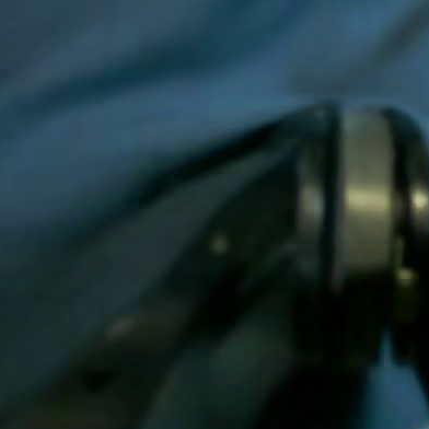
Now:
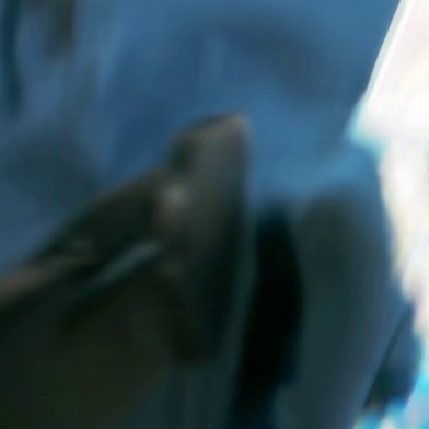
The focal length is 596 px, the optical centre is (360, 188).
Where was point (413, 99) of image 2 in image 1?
out of view
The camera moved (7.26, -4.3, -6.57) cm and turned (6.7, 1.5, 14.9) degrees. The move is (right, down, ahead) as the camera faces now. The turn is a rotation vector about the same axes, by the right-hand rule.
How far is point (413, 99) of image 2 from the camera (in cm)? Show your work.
Match in image 1: out of view, so can't triangulate
Estimated depth: about 25.3 cm
